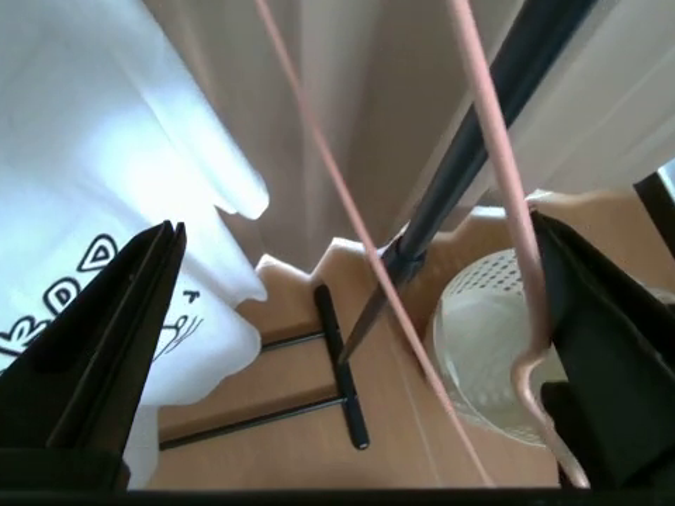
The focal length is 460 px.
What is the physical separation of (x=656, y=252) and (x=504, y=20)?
3.712 feet

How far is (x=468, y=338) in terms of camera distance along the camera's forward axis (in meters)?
1.204

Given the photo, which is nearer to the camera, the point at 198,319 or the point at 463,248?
the point at 198,319

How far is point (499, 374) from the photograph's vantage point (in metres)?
1.175

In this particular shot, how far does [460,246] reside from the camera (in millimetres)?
1314

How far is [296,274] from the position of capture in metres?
1.233

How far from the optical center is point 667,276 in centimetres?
132.1

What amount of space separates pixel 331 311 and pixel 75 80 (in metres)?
0.956

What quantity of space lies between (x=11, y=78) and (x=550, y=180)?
117.1 centimetres

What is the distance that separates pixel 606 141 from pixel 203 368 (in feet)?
3.107

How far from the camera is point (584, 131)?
925 millimetres

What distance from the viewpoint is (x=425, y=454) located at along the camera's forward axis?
43.20 inches

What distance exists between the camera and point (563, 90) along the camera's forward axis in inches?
28.75

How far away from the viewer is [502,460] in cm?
111.0

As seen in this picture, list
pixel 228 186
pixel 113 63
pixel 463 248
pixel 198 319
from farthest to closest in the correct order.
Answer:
pixel 463 248
pixel 198 319
pixel 228 186
pixel 113 63

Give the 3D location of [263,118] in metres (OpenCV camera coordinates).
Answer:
(-0.088, -0.160, 0.543)

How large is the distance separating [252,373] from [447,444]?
0.503m

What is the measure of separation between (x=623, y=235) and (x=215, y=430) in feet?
4.095

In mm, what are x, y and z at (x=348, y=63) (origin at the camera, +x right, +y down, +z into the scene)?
(12, -220, 534)

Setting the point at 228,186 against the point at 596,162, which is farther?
the point at 596,162

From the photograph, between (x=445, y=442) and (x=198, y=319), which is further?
(x=445, y=442)

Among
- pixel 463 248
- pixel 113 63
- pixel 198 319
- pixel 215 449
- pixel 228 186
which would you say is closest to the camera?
pixel 113 63

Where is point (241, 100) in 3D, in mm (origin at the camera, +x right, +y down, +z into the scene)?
(-108, -172, 511)
